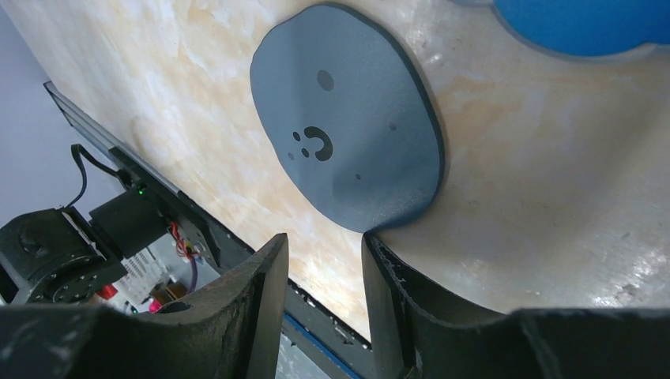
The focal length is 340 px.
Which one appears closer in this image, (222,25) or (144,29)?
(222,25)

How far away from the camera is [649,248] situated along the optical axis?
0.074 m

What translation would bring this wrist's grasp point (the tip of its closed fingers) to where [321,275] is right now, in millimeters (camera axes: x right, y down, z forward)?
(-4, 31, 61)

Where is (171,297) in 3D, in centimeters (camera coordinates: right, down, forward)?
(-38.9, 25.1, 80.8)

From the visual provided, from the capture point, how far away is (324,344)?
287mm

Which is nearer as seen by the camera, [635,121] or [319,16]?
[635,121]

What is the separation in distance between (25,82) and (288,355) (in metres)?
0.530

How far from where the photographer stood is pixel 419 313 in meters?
0.067

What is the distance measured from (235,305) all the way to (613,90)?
3.36 inches

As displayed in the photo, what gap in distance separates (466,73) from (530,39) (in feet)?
0.053

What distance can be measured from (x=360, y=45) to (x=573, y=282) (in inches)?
3.42

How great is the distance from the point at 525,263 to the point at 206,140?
18.2cm

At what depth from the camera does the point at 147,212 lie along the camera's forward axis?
359mm

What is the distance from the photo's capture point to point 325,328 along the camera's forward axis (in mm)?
260

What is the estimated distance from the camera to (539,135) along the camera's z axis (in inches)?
3.01

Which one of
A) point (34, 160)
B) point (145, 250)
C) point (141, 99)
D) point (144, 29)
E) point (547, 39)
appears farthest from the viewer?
point (145, 250)

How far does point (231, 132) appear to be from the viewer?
181mm

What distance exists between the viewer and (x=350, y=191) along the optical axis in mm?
135

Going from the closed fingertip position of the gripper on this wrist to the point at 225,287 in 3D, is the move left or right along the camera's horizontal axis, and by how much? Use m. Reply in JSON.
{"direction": "left", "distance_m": 0.024}

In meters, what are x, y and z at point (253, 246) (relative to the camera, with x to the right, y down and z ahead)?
(-0.065, 0.044, 0.271)

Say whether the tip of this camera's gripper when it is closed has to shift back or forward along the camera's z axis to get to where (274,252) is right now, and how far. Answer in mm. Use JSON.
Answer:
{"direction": "back", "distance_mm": 34}

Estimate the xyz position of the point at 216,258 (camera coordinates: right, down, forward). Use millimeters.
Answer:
(-124, 70, 357)

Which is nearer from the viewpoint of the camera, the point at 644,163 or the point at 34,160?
the point at 644,163

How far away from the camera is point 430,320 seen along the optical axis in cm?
5.8

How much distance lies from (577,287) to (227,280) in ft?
0.313

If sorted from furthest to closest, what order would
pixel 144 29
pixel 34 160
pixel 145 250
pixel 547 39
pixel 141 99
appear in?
pixel 145 250, pixel 34 160, pixel 141 99, pixel 144 29, pixel 547 39

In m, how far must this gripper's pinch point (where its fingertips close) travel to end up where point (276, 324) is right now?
0.047
